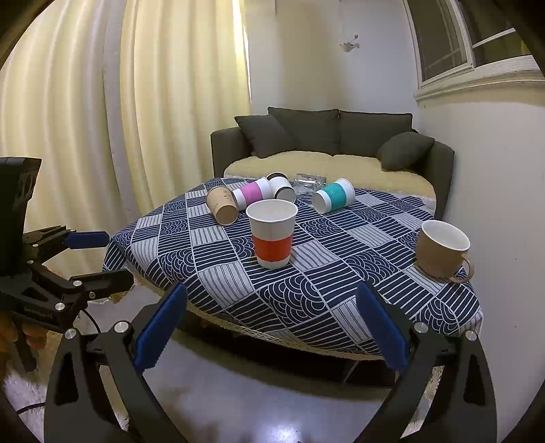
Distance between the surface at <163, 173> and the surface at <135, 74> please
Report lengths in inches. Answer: 23.6in
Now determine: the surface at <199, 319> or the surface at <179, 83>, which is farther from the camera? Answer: The surface at <179, 83>
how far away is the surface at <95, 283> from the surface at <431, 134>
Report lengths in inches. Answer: 58.9in
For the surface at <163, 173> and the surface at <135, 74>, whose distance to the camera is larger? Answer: The surface at <163, 173>
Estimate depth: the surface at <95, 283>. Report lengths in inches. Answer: 4.1in
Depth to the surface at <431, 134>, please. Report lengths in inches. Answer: 35.6in
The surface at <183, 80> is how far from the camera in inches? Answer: 38.9in
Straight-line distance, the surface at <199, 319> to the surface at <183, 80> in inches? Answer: 51.6in
